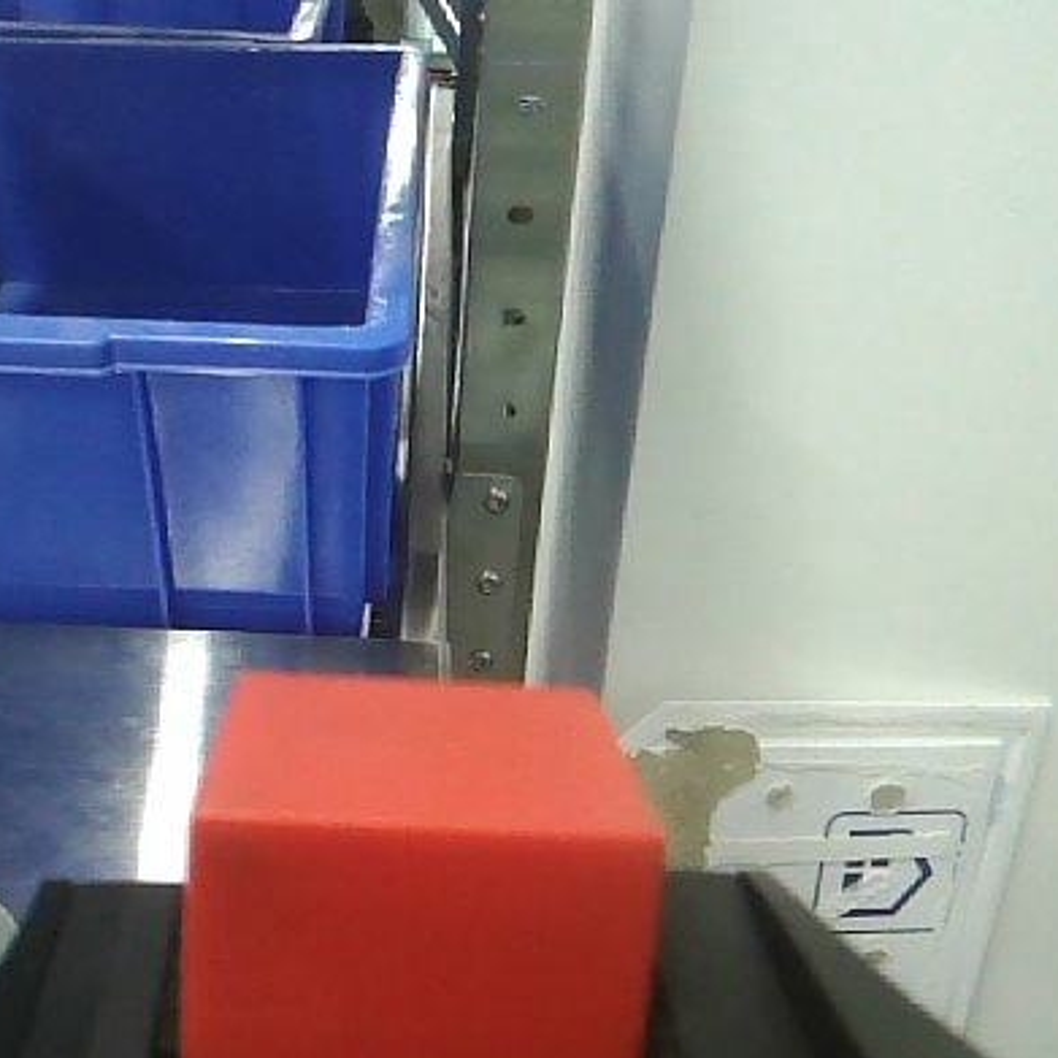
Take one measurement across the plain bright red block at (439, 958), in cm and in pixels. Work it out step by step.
Real span ≈ 3.3 cm
Edge pixels: (185, 945), (650, 970)
Span in the image = √((650 - 185)² + (970 - 945)²) = 466 px
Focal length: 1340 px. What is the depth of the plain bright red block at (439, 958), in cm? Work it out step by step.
Depth = focal length · real span / span in the image = 1340 · 3.3 / 466 = 9.5 cm
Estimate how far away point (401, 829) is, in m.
0.09
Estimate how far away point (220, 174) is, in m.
0.92
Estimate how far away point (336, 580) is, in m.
0.57
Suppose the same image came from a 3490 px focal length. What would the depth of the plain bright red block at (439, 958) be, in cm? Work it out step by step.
Depth = focal length · real span / span in the image = 3490 · 3.3 / 466 = 24.7 cm
